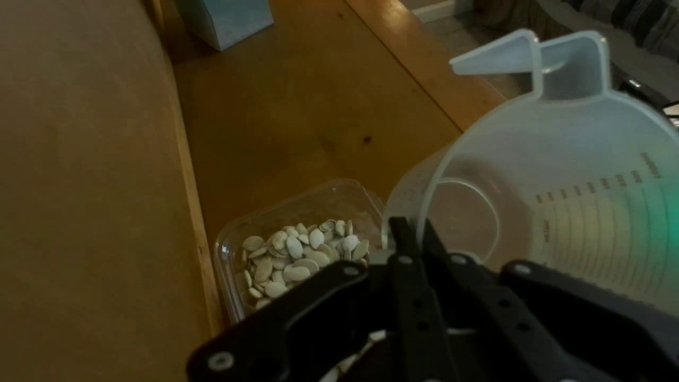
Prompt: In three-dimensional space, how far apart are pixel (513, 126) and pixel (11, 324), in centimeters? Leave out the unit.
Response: 21.5

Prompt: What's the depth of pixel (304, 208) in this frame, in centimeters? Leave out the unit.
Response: 42.0

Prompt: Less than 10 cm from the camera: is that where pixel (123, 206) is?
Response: No

